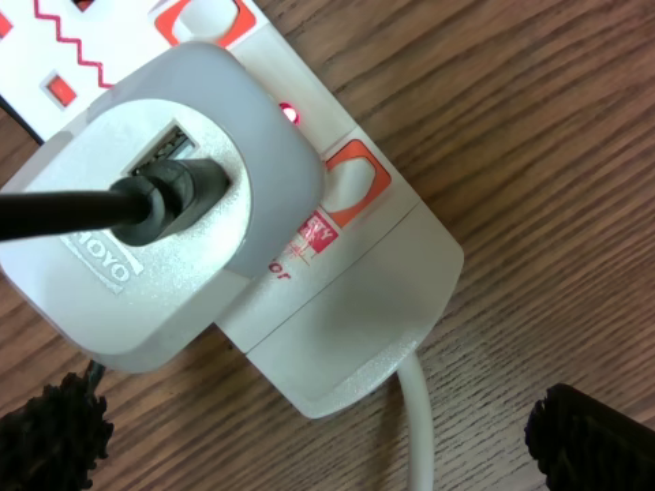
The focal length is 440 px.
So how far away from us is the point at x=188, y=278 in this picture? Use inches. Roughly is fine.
Approx. 3 in.

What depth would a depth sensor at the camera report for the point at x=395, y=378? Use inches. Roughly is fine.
Approx. 6 in.

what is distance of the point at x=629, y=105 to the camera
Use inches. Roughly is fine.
Approx. 5 in.

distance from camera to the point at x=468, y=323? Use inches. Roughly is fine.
Approx. 6 in.

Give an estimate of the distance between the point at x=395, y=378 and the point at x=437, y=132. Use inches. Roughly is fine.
Approx. 3 in.

